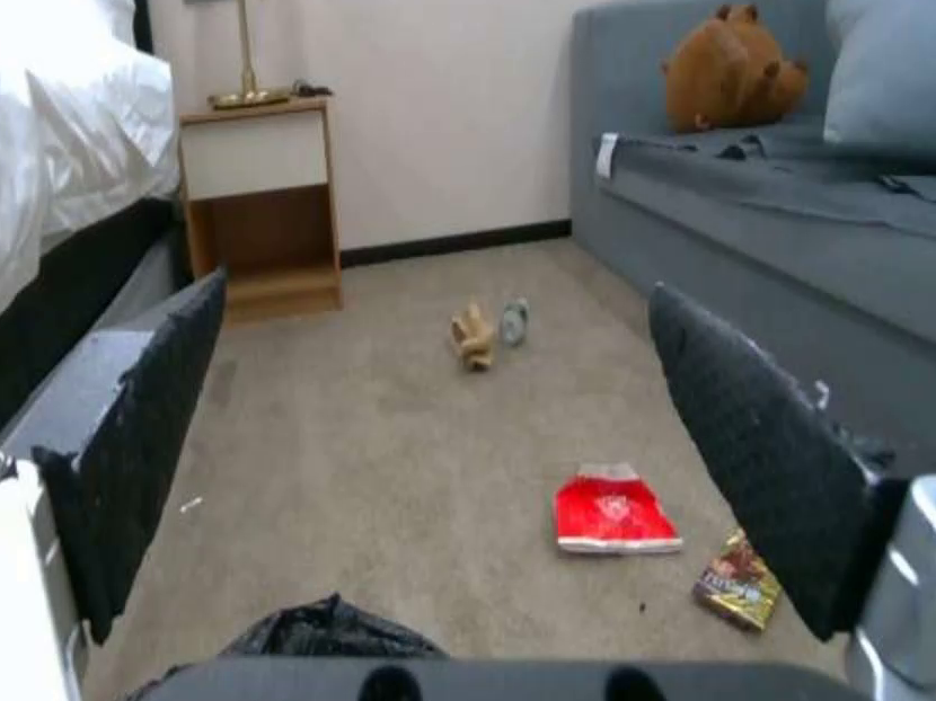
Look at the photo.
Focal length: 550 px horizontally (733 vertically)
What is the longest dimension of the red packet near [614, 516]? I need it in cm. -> Roughly 15.8 centimetres.
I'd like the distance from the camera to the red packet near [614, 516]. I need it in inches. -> Estimated at 30.4 inches.
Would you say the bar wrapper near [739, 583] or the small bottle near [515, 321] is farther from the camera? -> The more distant is the small bottle.
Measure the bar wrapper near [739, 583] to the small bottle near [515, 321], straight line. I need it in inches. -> 26.5 inches or so.
